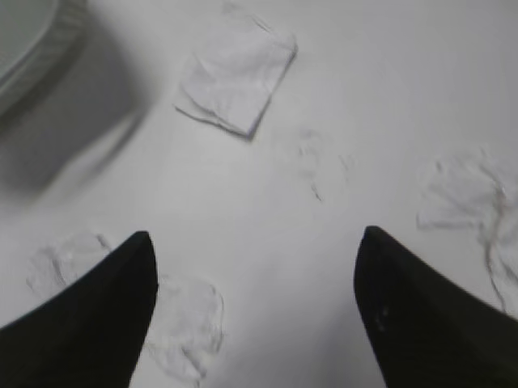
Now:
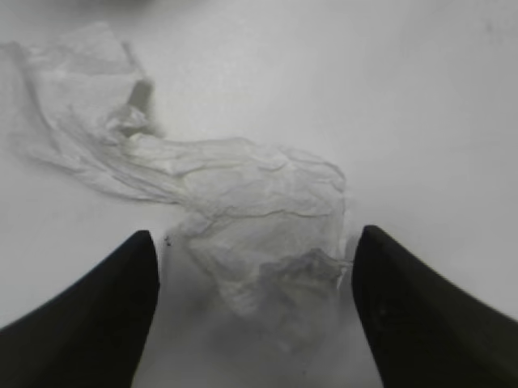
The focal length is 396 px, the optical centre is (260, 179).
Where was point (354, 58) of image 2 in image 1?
[223, 233]
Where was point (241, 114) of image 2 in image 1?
[170, 268]
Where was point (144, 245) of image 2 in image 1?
on the gripper
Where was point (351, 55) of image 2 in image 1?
[222, 232]
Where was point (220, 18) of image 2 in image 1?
[156, 222]
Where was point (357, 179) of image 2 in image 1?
[231, 294]
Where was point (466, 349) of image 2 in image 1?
on the gripper
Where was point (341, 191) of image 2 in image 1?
[224, 302]
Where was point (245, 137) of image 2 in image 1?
[173, 280]
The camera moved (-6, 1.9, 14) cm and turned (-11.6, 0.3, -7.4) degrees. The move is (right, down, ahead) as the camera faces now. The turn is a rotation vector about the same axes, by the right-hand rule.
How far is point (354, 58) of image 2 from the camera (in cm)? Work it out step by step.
In image 1: (223, 233)
Lens distortion: small
Without the rotation = (223, 233) rotated by (11.6, -0.3, 7.4) degrees = (220, 147)
Shift in x = 220 - 354 = -134 px
Pixels from centre = 220 - 260 = -40 px
Depth = (focal length * move right - pixels from centre * move ahead) / shift = (396 * (-6) - (-40) * 14) / (-134) = (-2376 - (-560)) / (-134) = -1816 / (-134) = 13.6 cm
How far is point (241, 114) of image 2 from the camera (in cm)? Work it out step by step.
In image 1: (170, 268)
Lens distortion: small
Without the rotation = (170, 268) rotated by (11.6, -0.3, 7.4) degrees = (164, 175)
Shift in x = 164 - 241 = -77 px
Pixels from centre = 164 - 260 = -96 px
Depth = (focal length * move right - pixels from centre * move ahead) / shift = (396 * (-6) - (-96) * 14) / (-77) = (-2376 - (-1344)) / (-77) = -1032 / (-77) = 13.4 cm
